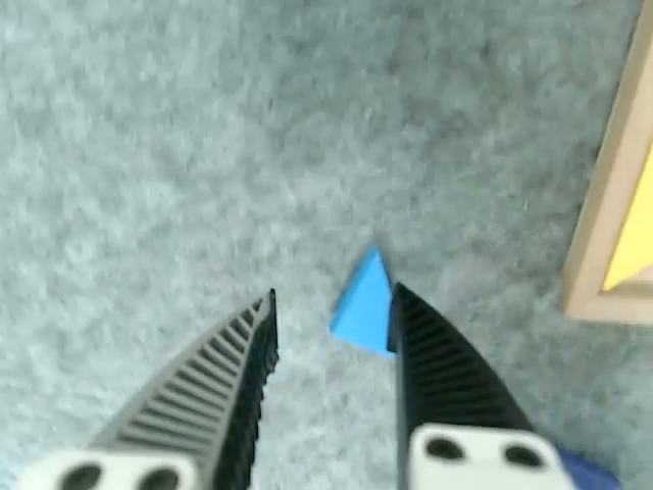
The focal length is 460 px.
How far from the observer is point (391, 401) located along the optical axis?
185mm

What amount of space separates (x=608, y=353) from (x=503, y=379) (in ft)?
0.128

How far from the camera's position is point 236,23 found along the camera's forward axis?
0.135m

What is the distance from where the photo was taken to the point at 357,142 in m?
0.147

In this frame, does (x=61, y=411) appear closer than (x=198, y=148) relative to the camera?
No

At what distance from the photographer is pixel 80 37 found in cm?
13.5

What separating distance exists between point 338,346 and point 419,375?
0.081 m

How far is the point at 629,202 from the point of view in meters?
0.145

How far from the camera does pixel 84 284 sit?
161 millimetres

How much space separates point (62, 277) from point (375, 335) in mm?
111

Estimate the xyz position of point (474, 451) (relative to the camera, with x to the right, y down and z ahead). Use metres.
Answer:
(0.025, 0.033, 0.072)

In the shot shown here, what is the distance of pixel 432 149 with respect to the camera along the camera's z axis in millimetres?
148

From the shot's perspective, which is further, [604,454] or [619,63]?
[604,454]

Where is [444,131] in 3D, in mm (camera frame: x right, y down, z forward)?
(40, -34, 146)

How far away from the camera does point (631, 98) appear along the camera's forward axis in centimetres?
13.6

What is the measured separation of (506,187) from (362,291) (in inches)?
2.30

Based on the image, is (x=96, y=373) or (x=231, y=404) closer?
(x=231, y=404)

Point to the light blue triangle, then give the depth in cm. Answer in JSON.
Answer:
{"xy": [366, 300], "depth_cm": 16.0}
